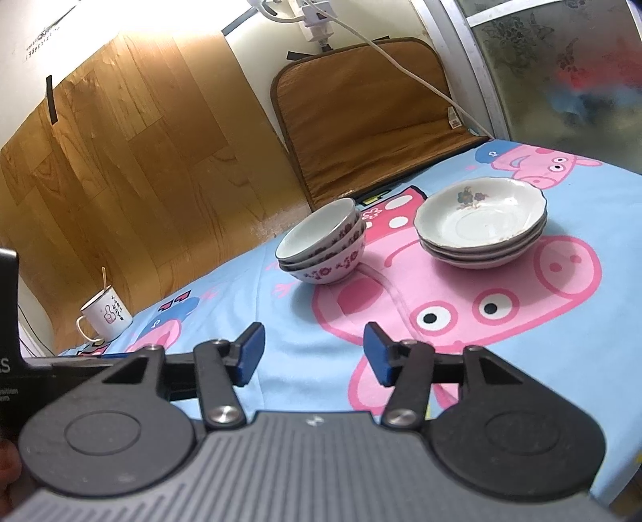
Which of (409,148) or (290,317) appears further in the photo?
(409,148)

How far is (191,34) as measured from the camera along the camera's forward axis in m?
0.429

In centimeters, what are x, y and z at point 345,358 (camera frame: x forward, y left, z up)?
(20.4, -2.4, -7.2)

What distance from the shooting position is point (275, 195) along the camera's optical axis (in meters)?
0.589

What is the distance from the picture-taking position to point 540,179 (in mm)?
264

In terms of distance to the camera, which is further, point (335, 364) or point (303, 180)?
point (303, 180)

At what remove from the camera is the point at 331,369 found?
0.201 metres

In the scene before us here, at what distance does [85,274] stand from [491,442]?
784 mm

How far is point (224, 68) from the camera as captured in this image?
0.471m

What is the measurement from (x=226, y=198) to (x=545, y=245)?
0.540 m

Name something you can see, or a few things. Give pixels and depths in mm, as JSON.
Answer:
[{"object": "bowls", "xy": [323, 247], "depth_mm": 253}]

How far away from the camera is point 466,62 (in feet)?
1.623

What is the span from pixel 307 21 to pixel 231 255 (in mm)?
473

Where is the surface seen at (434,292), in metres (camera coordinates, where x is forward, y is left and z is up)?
(0.217, -0.095, -0.027)

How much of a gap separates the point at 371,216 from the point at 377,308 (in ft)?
0.662

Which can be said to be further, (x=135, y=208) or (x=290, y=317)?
(x=135, y=208)

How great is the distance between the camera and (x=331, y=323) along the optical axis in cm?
24.4

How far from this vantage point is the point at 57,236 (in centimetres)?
51.9
